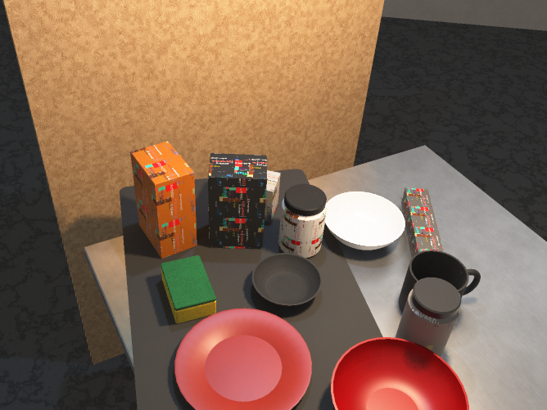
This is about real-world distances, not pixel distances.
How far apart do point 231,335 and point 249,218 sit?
20.3 centimetres

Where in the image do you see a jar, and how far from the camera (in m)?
[302, 220], 0.932 m

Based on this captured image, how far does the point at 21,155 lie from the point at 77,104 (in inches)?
52.61

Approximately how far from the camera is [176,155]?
931 mm

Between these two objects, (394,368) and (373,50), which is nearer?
(394,368)

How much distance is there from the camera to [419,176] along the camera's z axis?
1.202 m

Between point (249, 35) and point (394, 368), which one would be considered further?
point (249, 35)

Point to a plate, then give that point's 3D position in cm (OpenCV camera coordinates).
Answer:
(243, 363), at (-4.3, 22.8, 82.2)

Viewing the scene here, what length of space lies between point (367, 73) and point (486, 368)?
0.806 metres

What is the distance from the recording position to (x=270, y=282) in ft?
3.094

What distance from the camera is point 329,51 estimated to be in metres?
1.311

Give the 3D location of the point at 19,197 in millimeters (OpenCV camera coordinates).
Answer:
(-919, -27, 2072)

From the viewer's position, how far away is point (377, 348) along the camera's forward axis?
0.820 metres

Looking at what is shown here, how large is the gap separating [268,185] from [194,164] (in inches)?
13.51

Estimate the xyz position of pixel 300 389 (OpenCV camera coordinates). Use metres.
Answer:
(0.036, 0.253, 0.784)

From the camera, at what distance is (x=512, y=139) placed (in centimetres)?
257.6

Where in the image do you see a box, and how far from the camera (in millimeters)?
[420, 221], 1032 millimeters

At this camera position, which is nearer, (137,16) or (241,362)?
(241,362)

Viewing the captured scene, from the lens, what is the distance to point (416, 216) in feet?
3.418

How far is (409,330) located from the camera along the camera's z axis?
0.815 m
